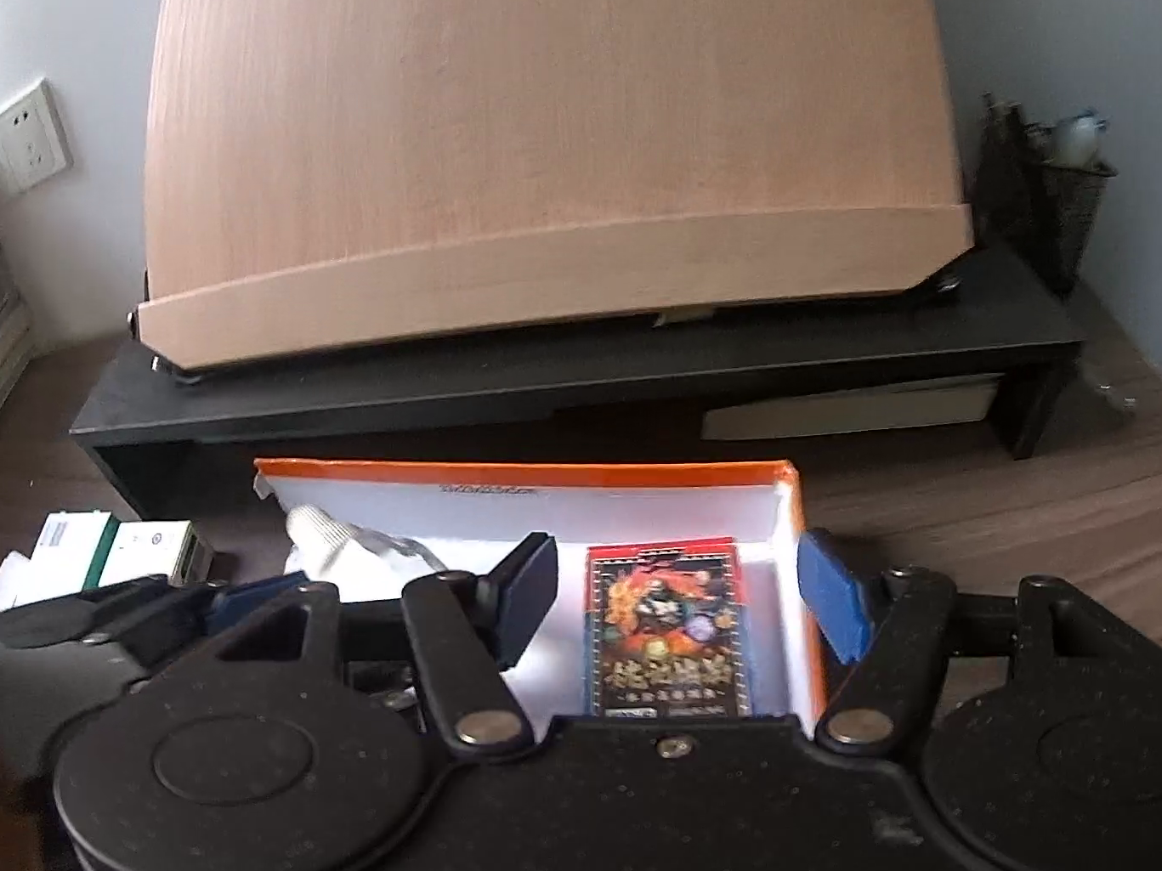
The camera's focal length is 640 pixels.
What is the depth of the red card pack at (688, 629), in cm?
21.6
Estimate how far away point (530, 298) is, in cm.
22.5
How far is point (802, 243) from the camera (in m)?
0.227
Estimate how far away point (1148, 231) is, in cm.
43.0
